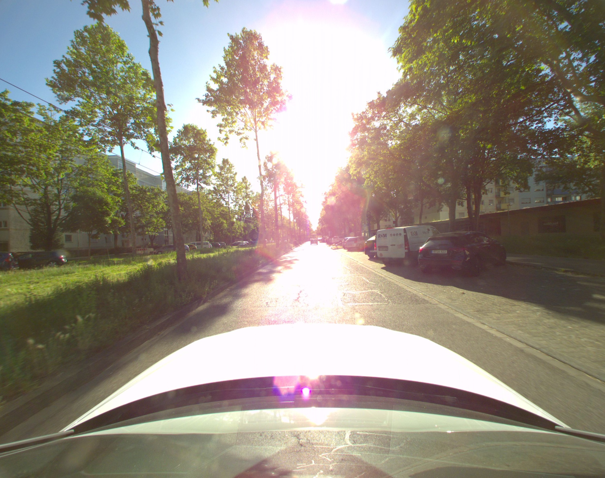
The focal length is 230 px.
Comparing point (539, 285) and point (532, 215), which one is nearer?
point (539, 285)

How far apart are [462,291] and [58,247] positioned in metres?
47.1

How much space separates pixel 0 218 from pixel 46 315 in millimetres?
45521

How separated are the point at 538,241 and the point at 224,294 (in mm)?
19100

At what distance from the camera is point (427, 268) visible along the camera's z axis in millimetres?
8570

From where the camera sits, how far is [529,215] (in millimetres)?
30589

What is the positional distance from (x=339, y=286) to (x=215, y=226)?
195 feet

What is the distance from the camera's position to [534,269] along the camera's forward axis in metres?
7.69

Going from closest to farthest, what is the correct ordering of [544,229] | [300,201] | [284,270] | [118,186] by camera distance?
[284,270] < [544,229] < [118,186] < [300,201]

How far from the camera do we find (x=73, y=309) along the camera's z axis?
3.37 meters

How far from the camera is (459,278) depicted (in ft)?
23.6

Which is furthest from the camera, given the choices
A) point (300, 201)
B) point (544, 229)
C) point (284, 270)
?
point (300, 201)

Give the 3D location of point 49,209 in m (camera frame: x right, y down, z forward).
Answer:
(-29.83, -3.21, 26.29)

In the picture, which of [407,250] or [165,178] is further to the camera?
[407,250]

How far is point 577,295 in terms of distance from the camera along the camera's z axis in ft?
15.9

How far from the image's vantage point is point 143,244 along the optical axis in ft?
188

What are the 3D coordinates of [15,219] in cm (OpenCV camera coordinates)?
(-3938, -245, 3059)

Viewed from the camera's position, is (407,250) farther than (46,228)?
No

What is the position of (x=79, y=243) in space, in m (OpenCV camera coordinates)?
(-41.18, 1.02, 41.06)

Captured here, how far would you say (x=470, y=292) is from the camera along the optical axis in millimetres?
5676

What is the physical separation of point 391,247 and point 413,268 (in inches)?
57.7

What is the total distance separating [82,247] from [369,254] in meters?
52.6

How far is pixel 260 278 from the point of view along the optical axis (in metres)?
8.93
